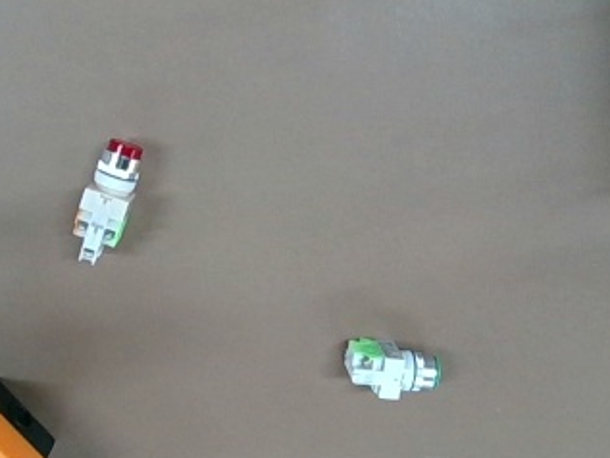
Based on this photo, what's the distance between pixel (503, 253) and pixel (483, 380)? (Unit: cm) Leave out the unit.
9.7

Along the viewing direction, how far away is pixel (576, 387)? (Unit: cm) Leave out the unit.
57.4

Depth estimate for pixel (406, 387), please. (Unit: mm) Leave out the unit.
524

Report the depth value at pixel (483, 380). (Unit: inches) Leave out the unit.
22.3

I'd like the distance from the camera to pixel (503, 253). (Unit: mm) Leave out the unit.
546

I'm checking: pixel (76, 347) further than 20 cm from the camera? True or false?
true

